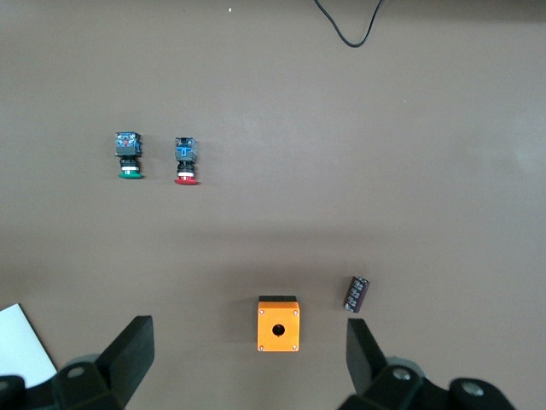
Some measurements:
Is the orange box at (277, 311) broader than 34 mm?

Yes

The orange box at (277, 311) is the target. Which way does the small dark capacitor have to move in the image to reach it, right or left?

Left

